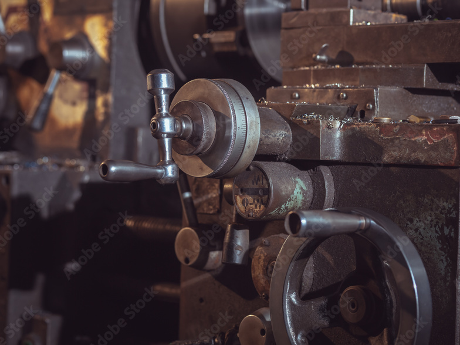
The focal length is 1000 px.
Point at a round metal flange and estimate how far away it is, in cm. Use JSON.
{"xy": [226, 131], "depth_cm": 106.6}
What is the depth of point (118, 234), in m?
1.573
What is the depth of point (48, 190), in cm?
151.3
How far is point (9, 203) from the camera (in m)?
1.465
